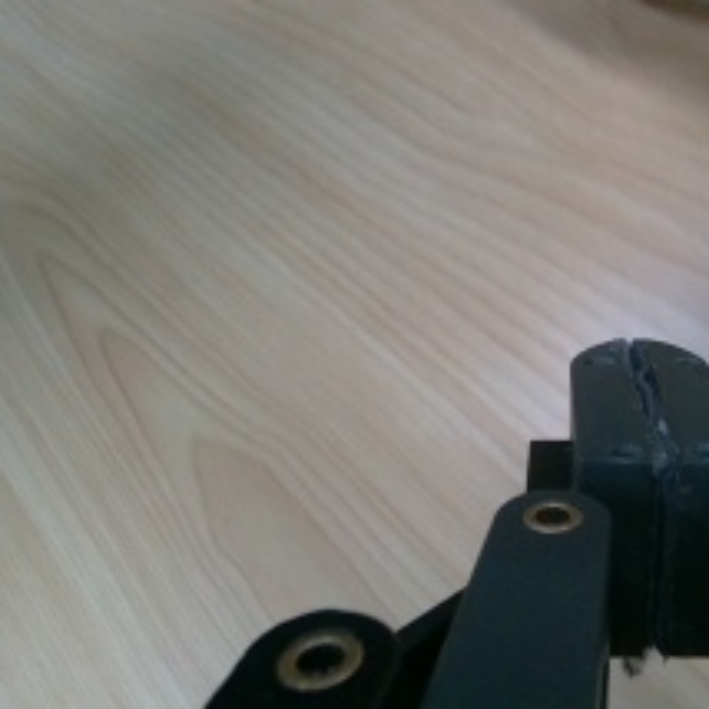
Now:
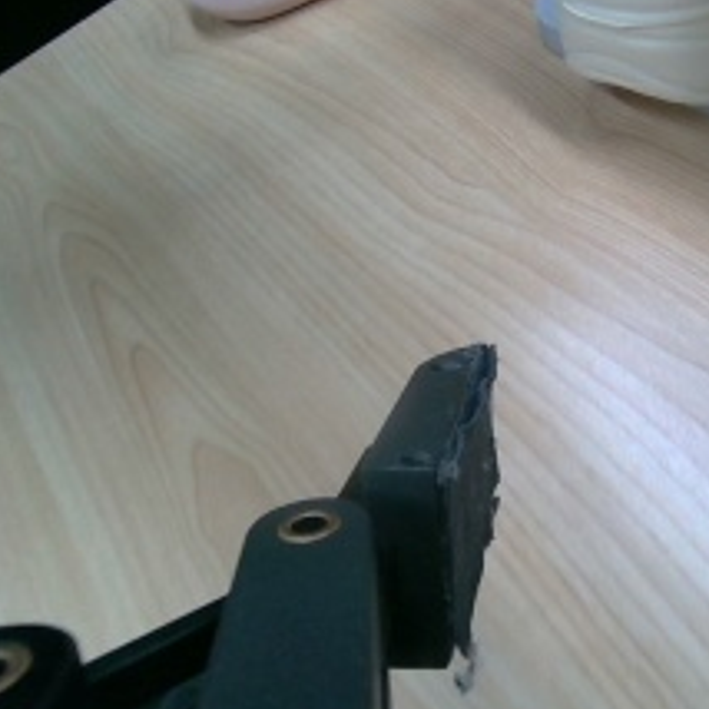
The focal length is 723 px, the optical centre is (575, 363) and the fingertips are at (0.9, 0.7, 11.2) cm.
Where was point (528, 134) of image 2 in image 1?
[544, 51]
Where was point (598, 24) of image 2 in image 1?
out of view
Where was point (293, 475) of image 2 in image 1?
[316, 471]
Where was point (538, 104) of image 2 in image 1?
[551, 16]
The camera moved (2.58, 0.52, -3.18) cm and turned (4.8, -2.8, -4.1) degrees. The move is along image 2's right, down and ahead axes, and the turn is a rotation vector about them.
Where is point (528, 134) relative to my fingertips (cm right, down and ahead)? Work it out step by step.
Same point in image 1: (544, 51)
Lens distortion: small
Without the rotation = (544, 51) rotated by (-4.8, 2.8, 4.1) degrees = (599, 120)
Parallax in x = 599 - 528 = 71 px
Pixels from centre = 599 - 575 = 24 px
Depth = (focal length × move right - pixels from centre × move ahead) / parallax = (723 × 2.58 - 24 × (-3.18)) / 71 = (1865.34 - (-76.32)) / 71 = 1941.66 / 71 = 27.3 cm
Right of the camera = (x - centre x) × depth / focal length = (528 - 575) × 27.3 / 723 = -1.8 cm
Down from the camera = (y - centre y) × depth / focal length = (134 - 363) × 27.3 / 723 = -8.6 cm
From the fingertips = (right, down, depth) - fingertips = (-1.8, -8.6, 27.3) - (0.9, 0.7, 11.2) = (-2.7, -9.3, 16.1) cm
Between the fingers? no
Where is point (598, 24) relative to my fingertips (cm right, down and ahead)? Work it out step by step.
Same point in image 1: out of view, so can't triangulate
Depth by eye ≈ 21.9 cm
Right of the camera = (x - centre x) × depth / focal length = (598 - 575) × 21.9 / 723 = 0.7 cm
Down from the camera = (y - centre y) × depth / focal length = (24 - 363) × 21.9 / 723 = -10.3 cm
From the fingertips = (right, down, depth) - fingertips = (0.7, -10.3, 21.9) - (0.9, 0.7, 11.2) = (-0.2, -11.0, 10.7) cm
Between the fingers? no
